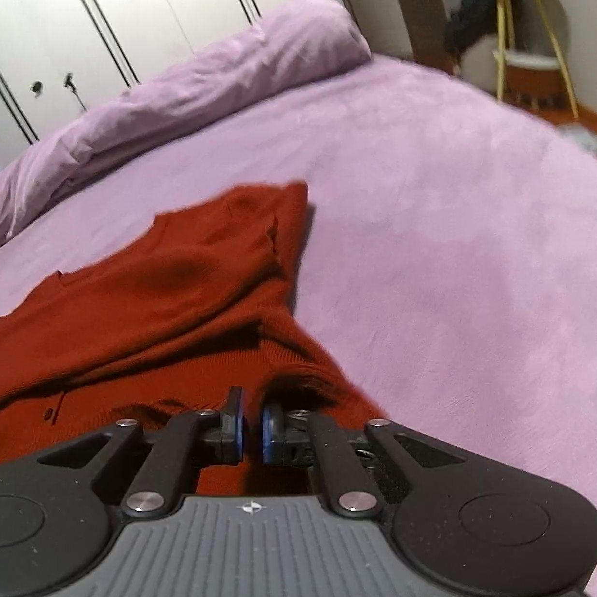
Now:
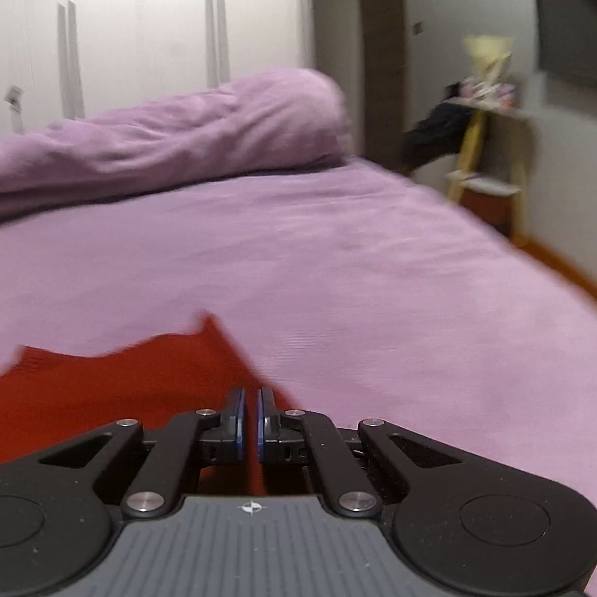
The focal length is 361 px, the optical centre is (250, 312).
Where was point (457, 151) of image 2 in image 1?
[496, 31]
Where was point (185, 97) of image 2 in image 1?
[224, 43]
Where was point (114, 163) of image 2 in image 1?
[184, 107]
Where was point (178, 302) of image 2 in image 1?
[246, 171]
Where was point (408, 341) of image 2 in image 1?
[377, 156]
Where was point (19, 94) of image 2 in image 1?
[72, 78]
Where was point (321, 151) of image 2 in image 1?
[340, 59]
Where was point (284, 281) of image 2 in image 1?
[308, 145]
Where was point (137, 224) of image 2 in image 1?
[213, 142]
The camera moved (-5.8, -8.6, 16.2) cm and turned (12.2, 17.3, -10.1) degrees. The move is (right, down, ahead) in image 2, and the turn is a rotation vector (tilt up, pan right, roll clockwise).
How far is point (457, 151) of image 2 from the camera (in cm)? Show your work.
Same point in image 1: (496, 31)
Lens distortion: too large to triangulate
Depth ~ 163.6 cm
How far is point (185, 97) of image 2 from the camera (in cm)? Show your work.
Same point in image 1: (224, 43)
Lens distortion: too large to triangulate
Depth ~ 65.8 cm
